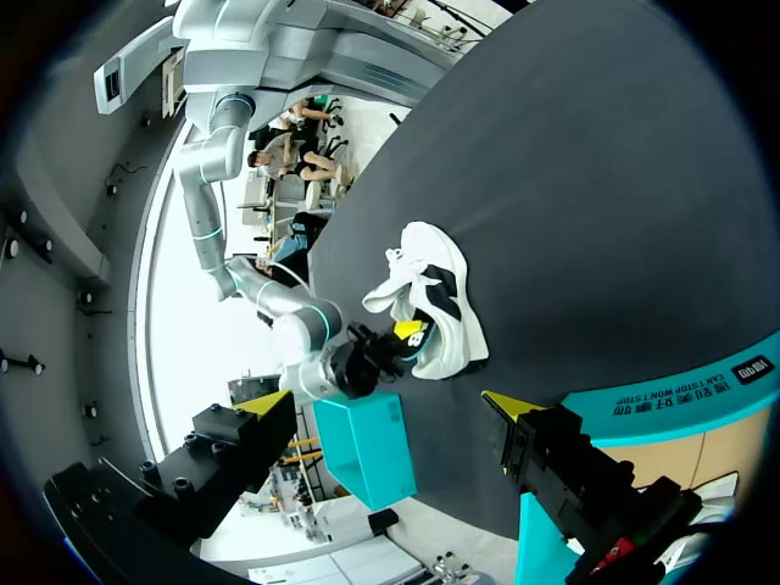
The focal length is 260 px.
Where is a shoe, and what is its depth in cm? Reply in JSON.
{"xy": [429, 271], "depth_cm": 41.2}
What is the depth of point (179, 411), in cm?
214.2
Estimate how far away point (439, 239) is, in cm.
42.7
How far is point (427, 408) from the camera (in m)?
0.524
